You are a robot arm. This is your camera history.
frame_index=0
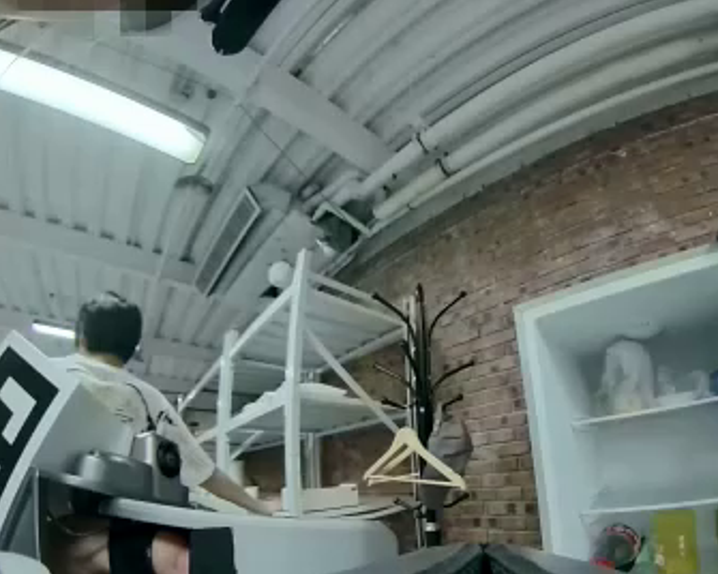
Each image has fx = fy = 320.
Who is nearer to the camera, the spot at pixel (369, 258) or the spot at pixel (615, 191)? the spot at pixel (615, 191)
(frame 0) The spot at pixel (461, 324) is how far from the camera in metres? 1.46 m
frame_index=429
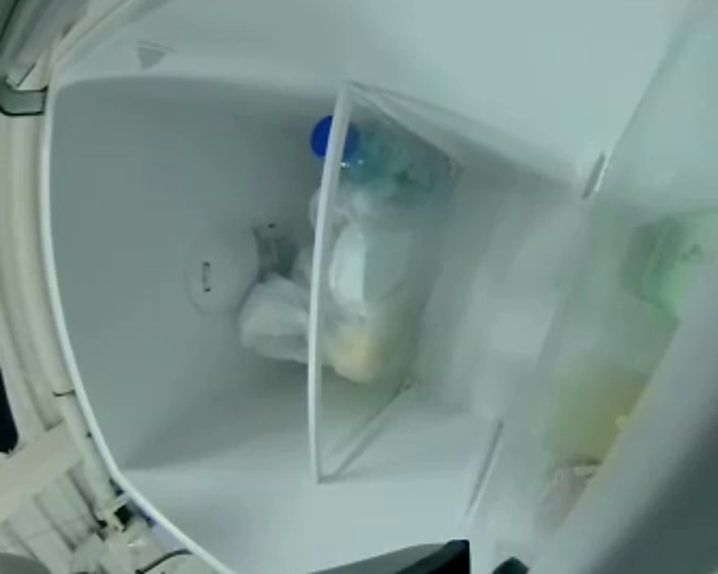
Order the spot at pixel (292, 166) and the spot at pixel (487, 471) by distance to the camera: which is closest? the spot at pixel (487, 471)
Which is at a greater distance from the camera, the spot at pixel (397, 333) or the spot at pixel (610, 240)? the spot at pixel (397, 333)
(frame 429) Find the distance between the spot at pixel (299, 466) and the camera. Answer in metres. 0.40 m
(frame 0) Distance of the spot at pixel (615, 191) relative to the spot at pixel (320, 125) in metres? 1.46 m
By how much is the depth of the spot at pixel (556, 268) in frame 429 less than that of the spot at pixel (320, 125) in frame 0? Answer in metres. 1.35 m
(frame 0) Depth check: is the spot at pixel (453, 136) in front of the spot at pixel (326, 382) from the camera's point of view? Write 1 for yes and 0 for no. 1
